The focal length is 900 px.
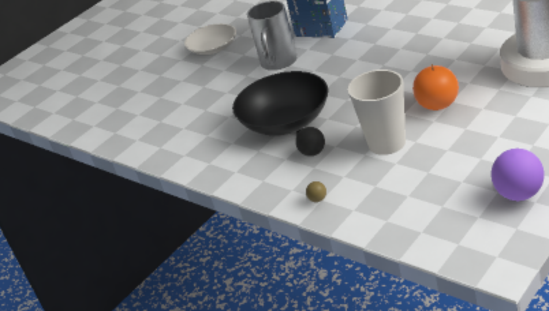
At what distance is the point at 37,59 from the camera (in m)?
1.768

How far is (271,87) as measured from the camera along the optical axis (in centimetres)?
144.2

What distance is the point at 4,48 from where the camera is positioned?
1.778 metres

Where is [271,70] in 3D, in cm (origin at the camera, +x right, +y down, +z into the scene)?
(-0.6, -14.5, 153.8)

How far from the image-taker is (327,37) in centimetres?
158.2

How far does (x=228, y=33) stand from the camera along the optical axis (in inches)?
65.22

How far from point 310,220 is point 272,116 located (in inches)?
10.33

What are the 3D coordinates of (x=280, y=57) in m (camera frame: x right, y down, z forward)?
(0.010, -0.165, 1.521)

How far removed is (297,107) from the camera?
142.2 cm

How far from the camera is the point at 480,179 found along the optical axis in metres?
1.188

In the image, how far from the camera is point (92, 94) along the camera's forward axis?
1.610m

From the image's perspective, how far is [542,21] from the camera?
1275 mm

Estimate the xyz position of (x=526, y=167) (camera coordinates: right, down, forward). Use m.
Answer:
(0.311, 0.015, 1.095)
